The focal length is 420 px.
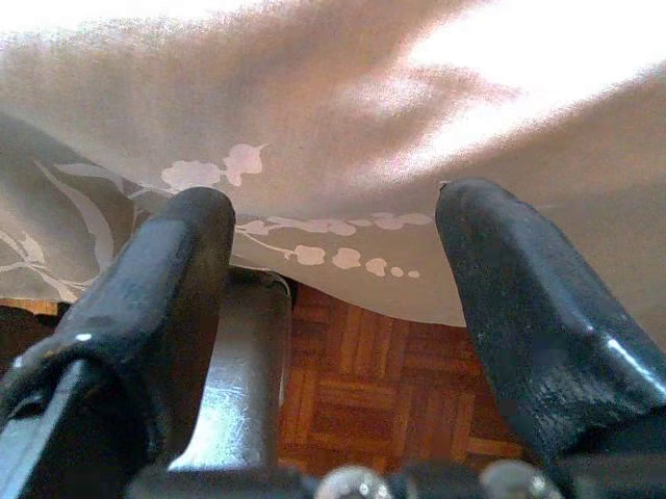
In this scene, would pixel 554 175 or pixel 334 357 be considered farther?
pixel 334 357

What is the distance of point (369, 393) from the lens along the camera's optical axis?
2.345 feet

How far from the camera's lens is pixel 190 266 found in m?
0.07

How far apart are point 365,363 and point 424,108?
2.112 feet

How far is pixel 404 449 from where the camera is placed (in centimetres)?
72.4

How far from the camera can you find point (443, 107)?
0.366 ft

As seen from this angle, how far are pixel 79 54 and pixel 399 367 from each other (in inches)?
26.99

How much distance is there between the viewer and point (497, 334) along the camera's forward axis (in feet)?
0.23

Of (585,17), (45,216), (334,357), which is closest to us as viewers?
(585,17)

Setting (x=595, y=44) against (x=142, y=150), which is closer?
(x=595, y=44)

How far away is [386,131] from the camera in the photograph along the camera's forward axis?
0.389 feet

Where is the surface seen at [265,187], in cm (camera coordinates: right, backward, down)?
(-2.3, -14.2, -2.0)

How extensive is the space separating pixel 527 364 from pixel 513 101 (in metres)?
0.07

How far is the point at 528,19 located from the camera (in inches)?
3.83

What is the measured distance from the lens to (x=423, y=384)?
0.72 m

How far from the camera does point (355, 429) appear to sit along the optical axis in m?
0.72

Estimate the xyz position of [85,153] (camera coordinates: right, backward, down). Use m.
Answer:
(-0.083, -0.139, -0.031)

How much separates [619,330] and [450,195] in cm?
4.5

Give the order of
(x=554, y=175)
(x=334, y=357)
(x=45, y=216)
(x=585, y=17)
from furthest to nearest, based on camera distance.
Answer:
(x=334, y=357), (x=45, y=216), (x=554, y=175), (x=585, y=17)

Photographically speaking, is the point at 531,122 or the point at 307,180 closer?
the point at 531,122

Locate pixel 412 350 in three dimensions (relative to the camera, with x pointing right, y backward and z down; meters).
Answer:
(0.137, -0.711, 0.181)

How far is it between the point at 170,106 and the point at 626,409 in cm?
12.0

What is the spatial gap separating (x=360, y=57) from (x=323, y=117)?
0.02m
